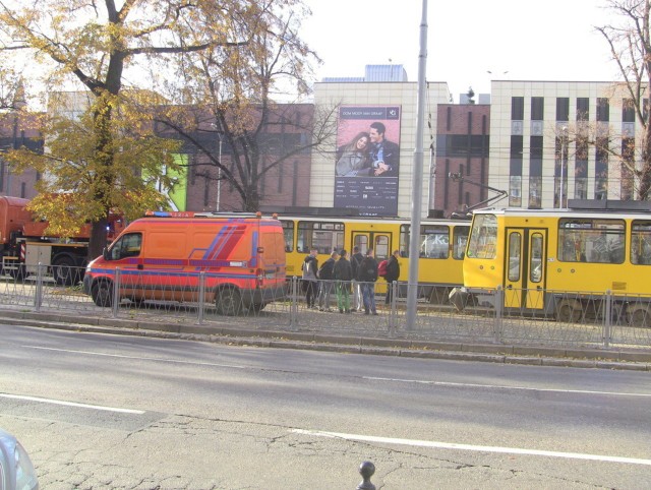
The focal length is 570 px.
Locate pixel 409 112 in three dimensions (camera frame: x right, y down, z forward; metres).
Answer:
(7.17, -11.33, 48.47)

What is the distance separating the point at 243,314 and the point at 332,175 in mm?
35320

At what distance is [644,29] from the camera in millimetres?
22000

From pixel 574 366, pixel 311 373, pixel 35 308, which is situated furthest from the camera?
pixel 35 308

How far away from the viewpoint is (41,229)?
24656mm

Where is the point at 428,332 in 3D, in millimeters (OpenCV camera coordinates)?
(2271, 1935, 12484)

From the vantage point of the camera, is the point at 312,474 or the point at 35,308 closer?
the point at 312,474

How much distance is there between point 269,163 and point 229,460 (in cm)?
3729

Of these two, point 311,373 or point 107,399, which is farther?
point 311,373

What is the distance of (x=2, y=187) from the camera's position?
53.6m

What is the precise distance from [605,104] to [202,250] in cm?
4105

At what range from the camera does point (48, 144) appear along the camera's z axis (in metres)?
18.4

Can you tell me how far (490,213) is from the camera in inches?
670

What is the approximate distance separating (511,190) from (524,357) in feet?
126

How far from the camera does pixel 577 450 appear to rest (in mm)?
5246

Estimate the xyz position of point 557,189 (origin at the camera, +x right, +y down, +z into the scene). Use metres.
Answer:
(19.01, -4.53, 46.44)

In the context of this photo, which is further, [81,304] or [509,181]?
[509,181]

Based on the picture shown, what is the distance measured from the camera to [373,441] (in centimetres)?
532

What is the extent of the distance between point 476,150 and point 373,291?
37046 mm

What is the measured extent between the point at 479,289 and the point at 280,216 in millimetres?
10465

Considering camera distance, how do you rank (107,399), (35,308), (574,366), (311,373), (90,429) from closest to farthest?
1. (90,429)
2. (107,399)
3. (311,373)
4. (574,366)
5. (35,308)

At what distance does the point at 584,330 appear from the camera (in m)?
12.0

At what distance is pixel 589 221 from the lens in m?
16.2
